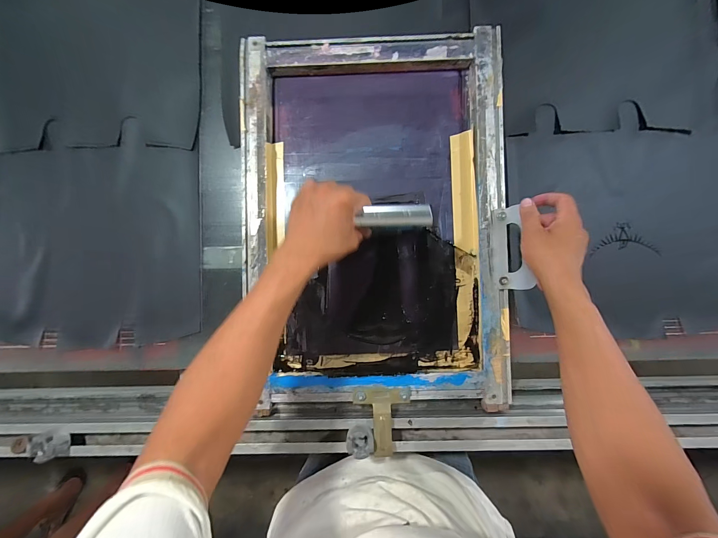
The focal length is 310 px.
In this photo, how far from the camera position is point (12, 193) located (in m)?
0.500

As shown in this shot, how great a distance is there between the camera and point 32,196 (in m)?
0.501

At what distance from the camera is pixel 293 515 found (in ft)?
1.416

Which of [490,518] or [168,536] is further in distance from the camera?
[490,518]

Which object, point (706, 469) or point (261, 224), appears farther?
point (706, 469)

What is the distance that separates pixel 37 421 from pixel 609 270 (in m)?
0.944

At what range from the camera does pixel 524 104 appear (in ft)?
1.693

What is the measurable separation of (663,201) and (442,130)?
36.6 cm

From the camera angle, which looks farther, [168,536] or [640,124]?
[640,124]

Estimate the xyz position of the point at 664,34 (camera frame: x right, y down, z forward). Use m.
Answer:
(0.496, -0.381, 0.501)

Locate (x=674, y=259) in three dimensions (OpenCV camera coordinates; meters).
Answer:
(0.485, -0.015, 0.475)

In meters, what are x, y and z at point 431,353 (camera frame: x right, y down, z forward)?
(0.115, 0.133, 0.486)

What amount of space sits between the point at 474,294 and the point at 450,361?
0.112 meters

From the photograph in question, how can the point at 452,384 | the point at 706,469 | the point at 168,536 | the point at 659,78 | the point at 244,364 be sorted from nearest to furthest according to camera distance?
the point at 168,536 < the point at 244,364 < the point at 452,384 < the point at 659,78 < the point at 706,469

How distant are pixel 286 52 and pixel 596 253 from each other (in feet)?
1.902

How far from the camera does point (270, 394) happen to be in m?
0.464

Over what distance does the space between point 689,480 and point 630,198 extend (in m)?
0.405

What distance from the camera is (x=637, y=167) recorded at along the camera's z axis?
0.490 metres

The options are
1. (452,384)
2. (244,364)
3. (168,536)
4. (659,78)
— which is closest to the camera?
(168,536)

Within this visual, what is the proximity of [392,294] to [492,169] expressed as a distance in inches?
9.49

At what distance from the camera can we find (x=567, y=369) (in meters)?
0.336

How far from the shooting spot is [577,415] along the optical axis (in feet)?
1.030

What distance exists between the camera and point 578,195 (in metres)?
0.499
